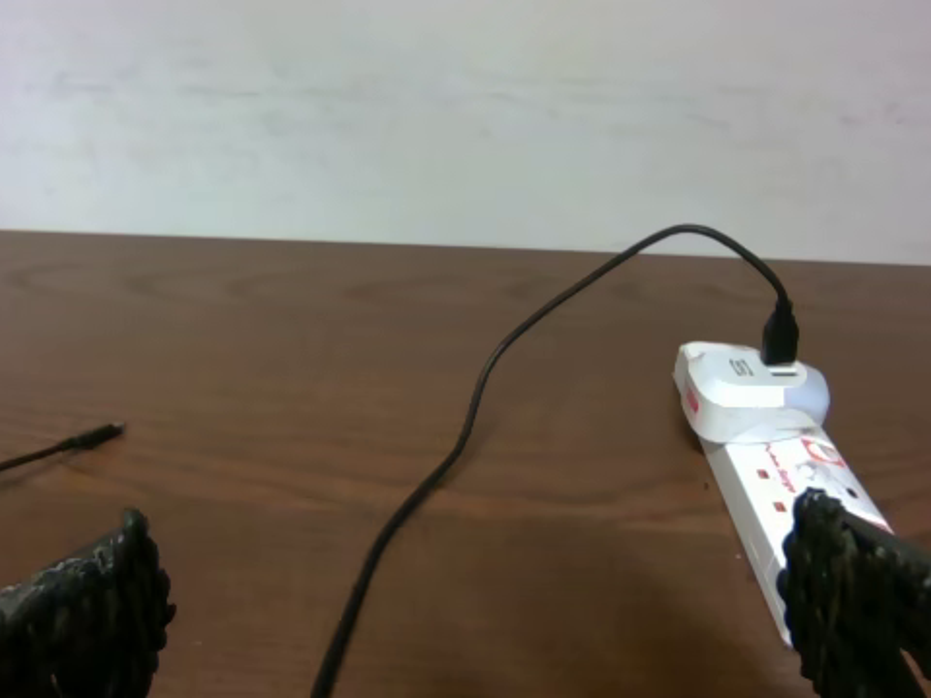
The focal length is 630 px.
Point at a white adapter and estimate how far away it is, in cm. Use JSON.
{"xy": [751, 404], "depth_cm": 32.3}
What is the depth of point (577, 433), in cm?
38.3
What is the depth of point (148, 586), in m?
0.091
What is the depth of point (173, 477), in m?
0.347
